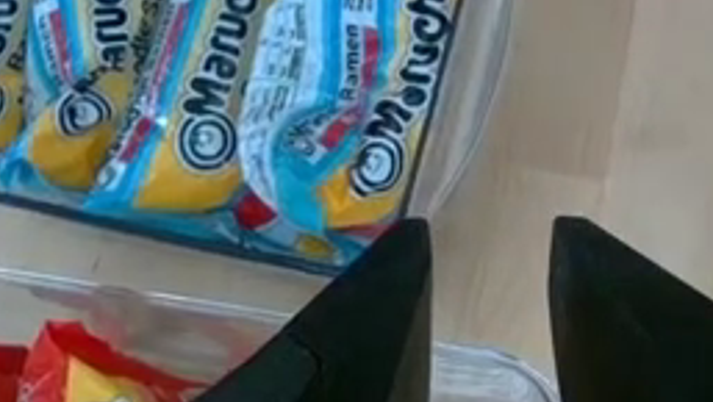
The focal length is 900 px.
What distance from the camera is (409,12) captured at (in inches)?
11.18

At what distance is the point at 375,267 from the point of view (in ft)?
0.297

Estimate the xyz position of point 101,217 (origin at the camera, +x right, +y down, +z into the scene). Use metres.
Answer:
(-0.087, 0.005, 0.315)

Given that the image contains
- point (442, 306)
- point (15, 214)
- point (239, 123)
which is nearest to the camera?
point (239, 123)

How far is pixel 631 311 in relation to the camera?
7.9 centimetres

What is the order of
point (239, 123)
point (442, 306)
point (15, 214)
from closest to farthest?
point (239, 123), point (442, 306), point (15, 214)

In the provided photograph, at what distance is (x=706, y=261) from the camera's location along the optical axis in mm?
335

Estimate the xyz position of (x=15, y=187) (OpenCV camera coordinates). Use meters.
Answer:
(-0.119, -0.006, 0.321)

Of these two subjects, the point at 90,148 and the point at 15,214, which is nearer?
the point at 90,148

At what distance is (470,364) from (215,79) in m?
0.144

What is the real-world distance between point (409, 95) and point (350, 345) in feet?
0.700

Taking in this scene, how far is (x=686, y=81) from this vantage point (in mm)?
357

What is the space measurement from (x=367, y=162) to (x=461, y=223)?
0.101 meters

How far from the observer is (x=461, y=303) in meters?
0.356

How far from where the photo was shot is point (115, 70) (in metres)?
0.328

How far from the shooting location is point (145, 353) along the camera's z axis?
15.17 inches

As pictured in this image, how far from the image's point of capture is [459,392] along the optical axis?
0.347 meters

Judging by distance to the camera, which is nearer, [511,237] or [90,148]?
[90,148]

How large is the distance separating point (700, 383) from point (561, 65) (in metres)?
0.322

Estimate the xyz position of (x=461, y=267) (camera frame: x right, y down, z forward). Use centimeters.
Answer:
(4.2, 2.6, 36.0)

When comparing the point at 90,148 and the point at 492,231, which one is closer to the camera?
the point at 90,148

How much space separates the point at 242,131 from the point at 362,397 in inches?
9.40

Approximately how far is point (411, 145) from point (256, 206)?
70 millimetres
